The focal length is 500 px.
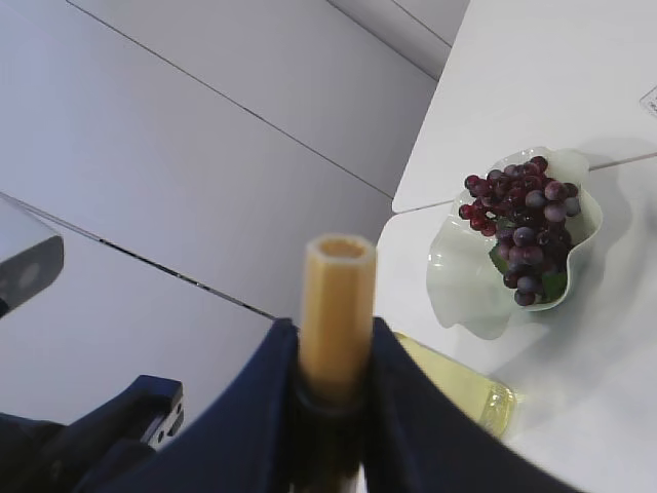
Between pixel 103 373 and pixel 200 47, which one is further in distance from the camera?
pixel 200 47

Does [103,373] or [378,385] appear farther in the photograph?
[103,373]

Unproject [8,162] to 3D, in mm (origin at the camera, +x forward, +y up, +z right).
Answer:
(994, 126, -630)

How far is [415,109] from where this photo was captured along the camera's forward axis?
142.8 centimetres

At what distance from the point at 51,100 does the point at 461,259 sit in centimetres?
89.0

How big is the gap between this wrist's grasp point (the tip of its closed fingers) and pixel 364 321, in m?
0.03

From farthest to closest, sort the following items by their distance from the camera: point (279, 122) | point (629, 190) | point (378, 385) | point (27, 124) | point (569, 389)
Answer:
point (279, 122) > point (27, 124) > point (629, 190) > point (569, 389) > point (378, 385)

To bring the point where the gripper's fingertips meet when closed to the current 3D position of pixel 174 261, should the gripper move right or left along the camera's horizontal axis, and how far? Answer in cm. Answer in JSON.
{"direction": "left", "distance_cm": 33.9}

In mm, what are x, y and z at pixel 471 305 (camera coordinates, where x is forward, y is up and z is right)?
(560, -87, 156)

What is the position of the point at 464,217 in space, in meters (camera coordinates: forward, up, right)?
(0.595, 0.012, 0.158)

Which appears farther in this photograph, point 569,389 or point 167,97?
point 167,97

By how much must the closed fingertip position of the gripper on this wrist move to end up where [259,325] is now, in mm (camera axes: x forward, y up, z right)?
(1040, -200, -163)

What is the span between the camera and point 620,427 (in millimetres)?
388

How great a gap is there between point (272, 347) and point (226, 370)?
42.89 inches

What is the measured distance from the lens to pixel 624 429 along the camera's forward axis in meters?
0.38

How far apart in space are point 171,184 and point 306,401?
1.08m

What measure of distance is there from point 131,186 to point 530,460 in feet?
3.01

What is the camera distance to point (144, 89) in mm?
1103

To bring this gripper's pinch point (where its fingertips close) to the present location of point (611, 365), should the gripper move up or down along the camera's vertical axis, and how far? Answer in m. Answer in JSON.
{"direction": "down", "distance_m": 0.088}

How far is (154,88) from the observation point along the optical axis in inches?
43.80

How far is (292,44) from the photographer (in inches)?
49.91

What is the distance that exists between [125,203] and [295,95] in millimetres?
479

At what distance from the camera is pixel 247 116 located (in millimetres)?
1194

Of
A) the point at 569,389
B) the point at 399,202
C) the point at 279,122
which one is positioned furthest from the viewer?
the point at 279,122

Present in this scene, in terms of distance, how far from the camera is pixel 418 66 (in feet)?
4.80

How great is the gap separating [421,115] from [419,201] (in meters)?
0.68

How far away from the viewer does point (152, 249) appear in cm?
108.2
